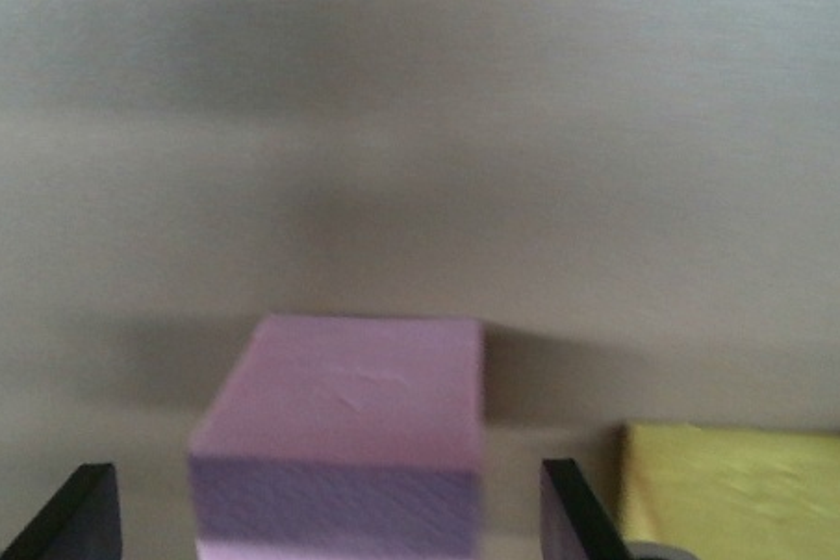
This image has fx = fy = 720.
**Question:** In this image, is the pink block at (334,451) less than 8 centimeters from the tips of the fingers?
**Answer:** yes

